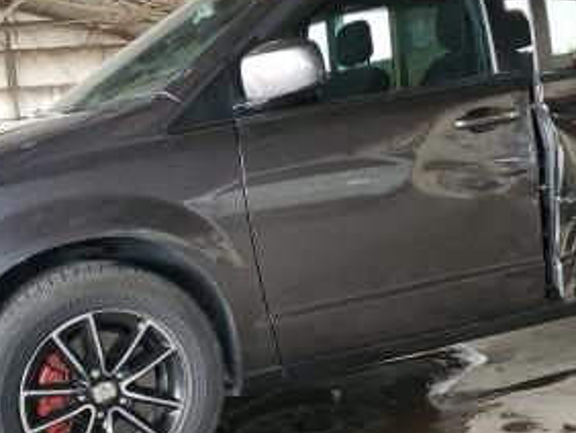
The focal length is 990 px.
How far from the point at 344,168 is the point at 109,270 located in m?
0.77

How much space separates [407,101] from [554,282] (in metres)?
0.84

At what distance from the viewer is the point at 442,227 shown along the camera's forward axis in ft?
10.4

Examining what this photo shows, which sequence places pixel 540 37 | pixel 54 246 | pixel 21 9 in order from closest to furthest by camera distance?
pixel 54 246 → pixel 540 37 → pixel 21 9

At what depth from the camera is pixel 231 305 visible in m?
2.95

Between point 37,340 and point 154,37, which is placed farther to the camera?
point 154,37

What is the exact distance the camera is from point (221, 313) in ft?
9.82

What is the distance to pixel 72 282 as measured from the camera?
2.82 meters

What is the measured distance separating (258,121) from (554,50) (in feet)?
3.65

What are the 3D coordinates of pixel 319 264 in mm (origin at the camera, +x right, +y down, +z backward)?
(97, 147, -3022)

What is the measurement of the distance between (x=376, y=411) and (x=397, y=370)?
1.81 ft

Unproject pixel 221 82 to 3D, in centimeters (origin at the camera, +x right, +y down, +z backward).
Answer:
(-20, -40, -299)

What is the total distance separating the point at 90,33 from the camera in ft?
101

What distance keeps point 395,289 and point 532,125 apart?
0.74 m

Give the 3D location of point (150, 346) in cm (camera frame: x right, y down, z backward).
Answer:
(-41, 38, -294)

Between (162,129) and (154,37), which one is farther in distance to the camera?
(154,37)

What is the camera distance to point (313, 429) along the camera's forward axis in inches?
141

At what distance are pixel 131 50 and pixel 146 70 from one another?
434mm

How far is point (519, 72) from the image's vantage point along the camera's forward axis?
3.31 metres

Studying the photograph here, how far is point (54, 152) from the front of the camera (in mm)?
2849

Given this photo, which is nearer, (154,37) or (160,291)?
(160,291)

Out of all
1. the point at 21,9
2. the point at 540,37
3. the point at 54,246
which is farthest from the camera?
the point at 21,9

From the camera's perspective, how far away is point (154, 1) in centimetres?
2726
